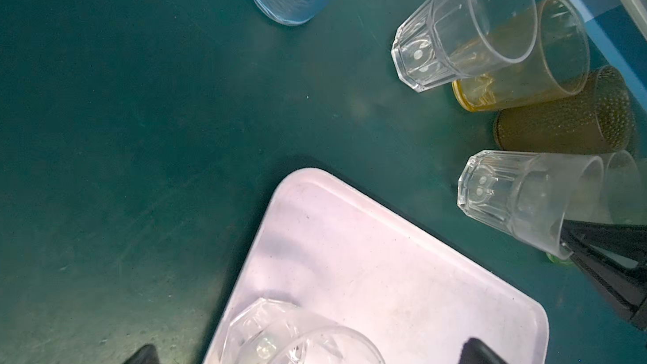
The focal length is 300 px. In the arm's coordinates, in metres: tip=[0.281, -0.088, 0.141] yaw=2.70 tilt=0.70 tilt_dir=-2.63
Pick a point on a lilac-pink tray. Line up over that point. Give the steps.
Lilac-pink tray: at (395, 282)
Spot straight below the gripper: (224, 275)
Gap right in the picture ≈ 0.152 m
Gap up in the picture ≈ -0.019 m
Picture right, in the arm's axes = (cos(yaw), sin(yaw)) = (cos(2.70), sin(2.70)) = (-0.904, 0.427)
Picture up, in the arm's axes = (-sin(yaw), cos(yaw)) = (-0.427, -0.904)
Move = gap right × picture right + gap up × picture up = 0.152 × (-0.904, 0.427) + (-0.019) × (-0.427, -0.904) = (-0.129, 0.082) m
Target = tip + move = (0.281, -0.088) + (-0.129, 0.082) = (0.152, -0.006) m
Length of the move = √((-0.129)² + 0.082²) = 0.153 m
Lined up before moving (within 0.02 m)? 0.153 ≥ 0.02, so no
